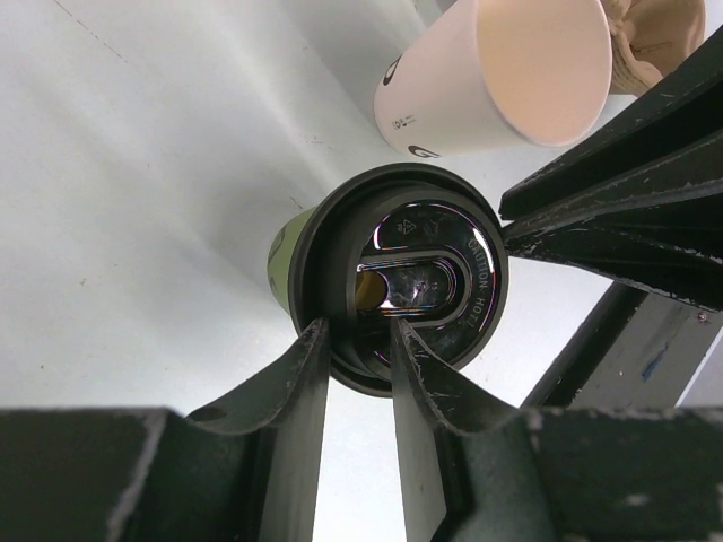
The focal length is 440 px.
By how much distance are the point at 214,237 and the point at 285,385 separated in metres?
0.17

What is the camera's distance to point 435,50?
205mm

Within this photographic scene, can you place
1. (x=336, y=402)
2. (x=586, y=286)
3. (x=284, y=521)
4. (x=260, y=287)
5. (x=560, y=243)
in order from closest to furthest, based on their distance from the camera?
(x=284, y=521) → (x=560, y=243) → (x=260, y=287) → (x=336, y=402) → (x=586, y=286)

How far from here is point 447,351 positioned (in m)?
0.17

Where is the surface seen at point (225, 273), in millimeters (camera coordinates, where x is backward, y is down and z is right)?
(-244, 0, -77)

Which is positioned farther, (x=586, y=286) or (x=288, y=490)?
(x=586, y=286)

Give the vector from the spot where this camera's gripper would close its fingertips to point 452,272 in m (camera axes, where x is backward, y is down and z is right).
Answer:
(-0.016, -0.018, 0.034)

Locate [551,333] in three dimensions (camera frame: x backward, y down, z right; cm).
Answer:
(-36.5, 4.9, 15.5)

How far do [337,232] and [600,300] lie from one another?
326mm

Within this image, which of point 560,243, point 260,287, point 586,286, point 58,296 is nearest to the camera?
point 560,243

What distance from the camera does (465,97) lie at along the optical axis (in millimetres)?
195

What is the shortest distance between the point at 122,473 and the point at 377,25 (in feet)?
0.99

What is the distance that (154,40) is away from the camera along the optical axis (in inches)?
8.73

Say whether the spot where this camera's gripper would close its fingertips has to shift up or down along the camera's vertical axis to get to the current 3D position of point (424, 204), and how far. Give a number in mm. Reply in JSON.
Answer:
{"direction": "up", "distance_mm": 43}

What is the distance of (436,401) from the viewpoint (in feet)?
0.27

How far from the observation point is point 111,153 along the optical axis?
21.6cm

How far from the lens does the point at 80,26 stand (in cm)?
20.8

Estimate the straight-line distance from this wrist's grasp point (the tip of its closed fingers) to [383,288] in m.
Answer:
0.02

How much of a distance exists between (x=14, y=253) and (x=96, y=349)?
0.06 meters

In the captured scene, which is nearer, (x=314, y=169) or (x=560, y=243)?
(x=560, y=243)

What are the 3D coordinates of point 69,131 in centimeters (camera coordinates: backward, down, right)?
(-20.8, -6.8, -14.1)

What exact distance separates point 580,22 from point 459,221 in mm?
138

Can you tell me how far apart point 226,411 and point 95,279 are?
179mm

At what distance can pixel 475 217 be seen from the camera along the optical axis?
162 mm

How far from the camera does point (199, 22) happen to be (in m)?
0.23

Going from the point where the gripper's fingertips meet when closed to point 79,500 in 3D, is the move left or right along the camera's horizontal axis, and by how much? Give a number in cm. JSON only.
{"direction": "left", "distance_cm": 1.8}

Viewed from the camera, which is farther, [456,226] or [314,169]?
[314,169]
